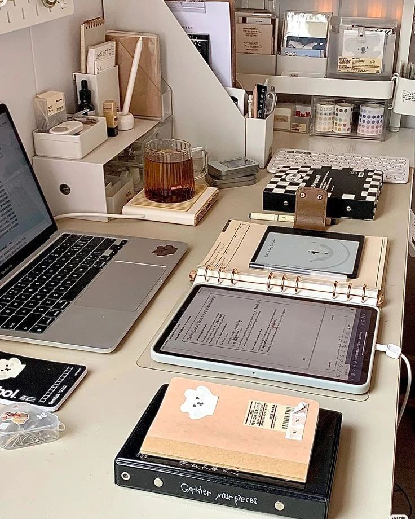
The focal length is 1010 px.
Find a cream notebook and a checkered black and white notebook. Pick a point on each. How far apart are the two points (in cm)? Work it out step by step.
Cream notebook: at (246, 245), depth ≈ 142.2 cm
Checkered black and white notebook: at (336, 185), depth ≈ 155.2 cm
Gap across the image ≈ 17.1 cm
Depth gap = 155.2 - 142.2 = 13.0 cm
Distance = sqrt(gap across the image^2 + depth gap^2) = sqrt(17.1^2 + 13.0^2) = 21.5 cm
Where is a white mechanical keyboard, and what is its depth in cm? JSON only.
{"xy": [342, 160], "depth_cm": 170.7}
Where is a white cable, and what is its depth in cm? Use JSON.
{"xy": [99, 215], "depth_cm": 151.0}
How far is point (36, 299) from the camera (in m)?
1.298
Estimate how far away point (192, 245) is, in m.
1.459
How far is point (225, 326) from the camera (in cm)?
124.2
